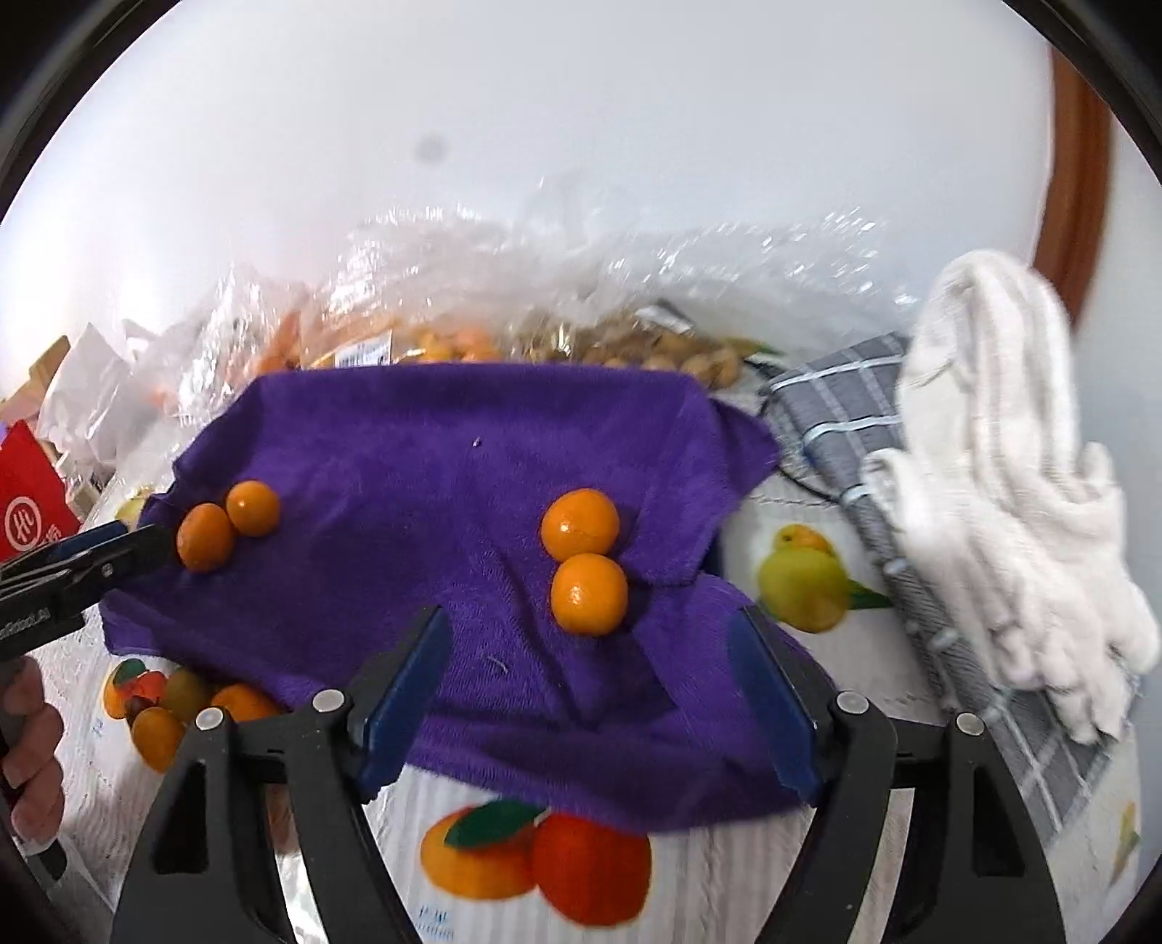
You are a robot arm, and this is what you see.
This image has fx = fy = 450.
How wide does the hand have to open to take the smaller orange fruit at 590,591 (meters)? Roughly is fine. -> approx. 0.03 meters
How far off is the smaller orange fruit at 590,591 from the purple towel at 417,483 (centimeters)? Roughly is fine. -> approx. 13 centimeters
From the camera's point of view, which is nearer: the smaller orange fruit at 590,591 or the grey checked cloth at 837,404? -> the smaller orange fruit
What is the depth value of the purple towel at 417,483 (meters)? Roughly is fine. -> approx. 0.24 meters
